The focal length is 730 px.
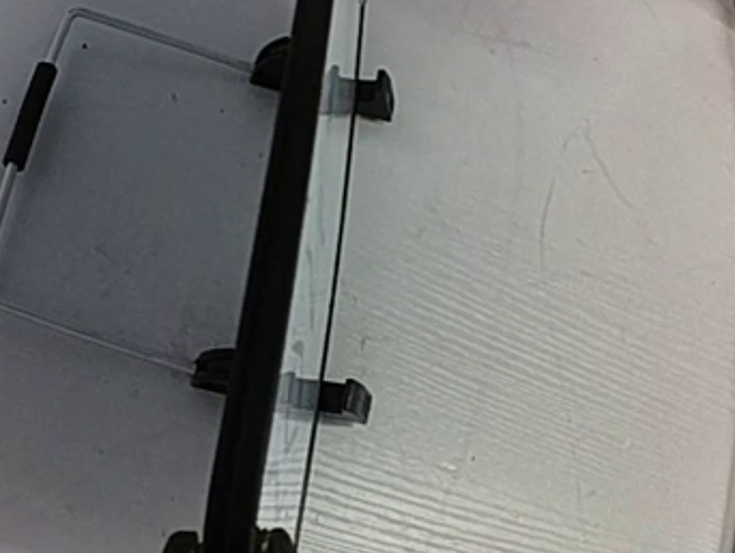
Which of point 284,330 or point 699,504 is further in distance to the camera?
point 699,504

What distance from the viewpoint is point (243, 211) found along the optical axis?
33.4 cm

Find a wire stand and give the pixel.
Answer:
(29, 196)

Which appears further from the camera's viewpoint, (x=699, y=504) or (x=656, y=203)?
(x=656, y=203)

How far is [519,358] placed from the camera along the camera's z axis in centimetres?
35.9

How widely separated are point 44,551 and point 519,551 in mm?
208

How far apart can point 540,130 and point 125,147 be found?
0.778 ft

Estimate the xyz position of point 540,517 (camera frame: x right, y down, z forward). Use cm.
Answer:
(8.5, 11.5, 33.4)

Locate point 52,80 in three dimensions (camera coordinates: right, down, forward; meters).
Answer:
(-0.150, -0.093, 0.318)

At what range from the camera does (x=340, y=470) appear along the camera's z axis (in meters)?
0.31

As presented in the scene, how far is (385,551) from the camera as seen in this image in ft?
0.99

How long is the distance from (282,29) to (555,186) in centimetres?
17.6

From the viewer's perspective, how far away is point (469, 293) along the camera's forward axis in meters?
0.36

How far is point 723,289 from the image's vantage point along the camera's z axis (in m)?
0.43

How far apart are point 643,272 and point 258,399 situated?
0.37m

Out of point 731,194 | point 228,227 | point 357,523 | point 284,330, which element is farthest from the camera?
point 731,194

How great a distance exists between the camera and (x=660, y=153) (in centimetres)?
45.2

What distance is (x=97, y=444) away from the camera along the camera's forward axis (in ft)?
0.91
